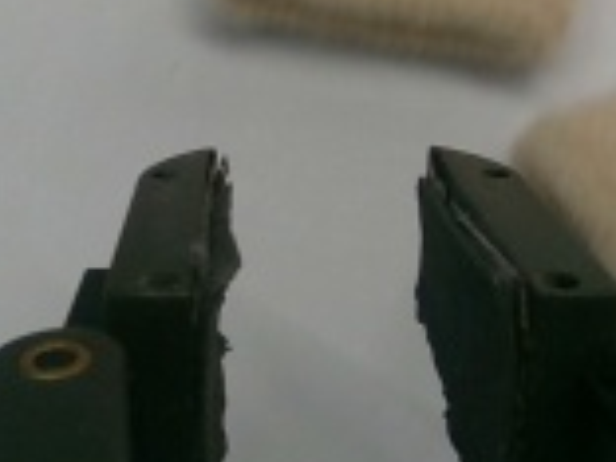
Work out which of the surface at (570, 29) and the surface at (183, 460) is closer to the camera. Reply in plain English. That's the surface at (183, 460).
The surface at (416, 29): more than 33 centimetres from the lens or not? No
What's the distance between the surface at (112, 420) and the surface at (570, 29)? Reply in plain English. About 13.3 centimetres.
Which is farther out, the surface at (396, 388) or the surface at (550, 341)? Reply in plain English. My answer is the surface at (396, 388).
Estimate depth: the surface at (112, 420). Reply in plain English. The depth is 6.4 centimetres.
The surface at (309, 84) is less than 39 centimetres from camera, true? Yes
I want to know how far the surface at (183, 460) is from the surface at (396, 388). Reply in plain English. Estimated: 7.2 centimetres.
